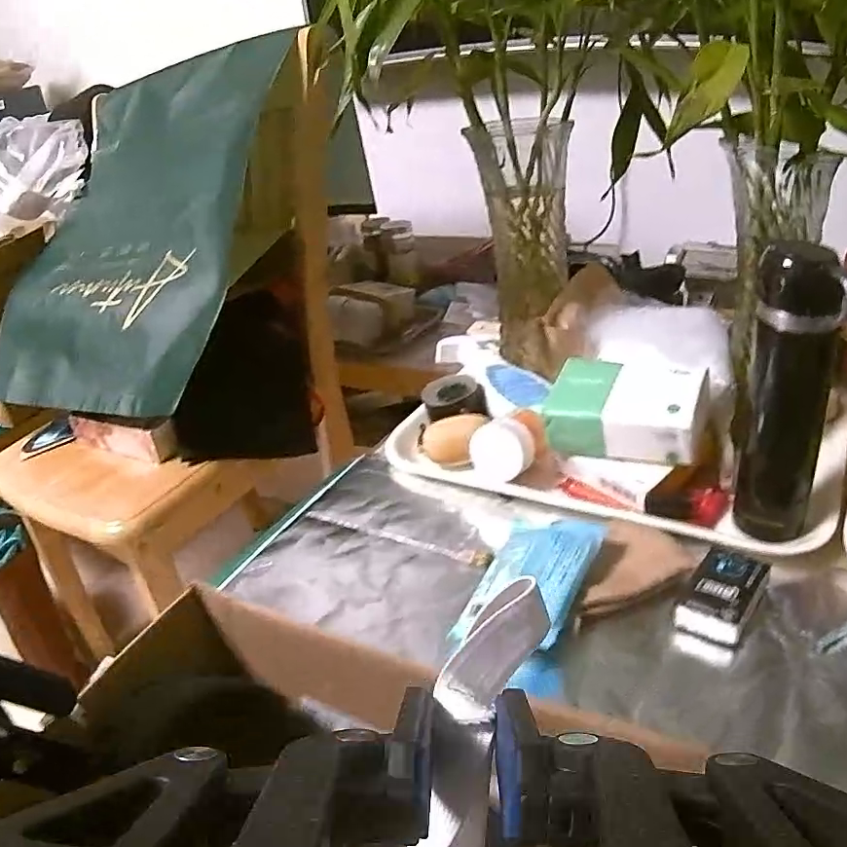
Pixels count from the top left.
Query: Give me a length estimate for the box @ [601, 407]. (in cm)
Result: 14 centimetres
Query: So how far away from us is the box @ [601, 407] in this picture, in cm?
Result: 60 centimetres
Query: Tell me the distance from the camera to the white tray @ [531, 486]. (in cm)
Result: 66 centimetres
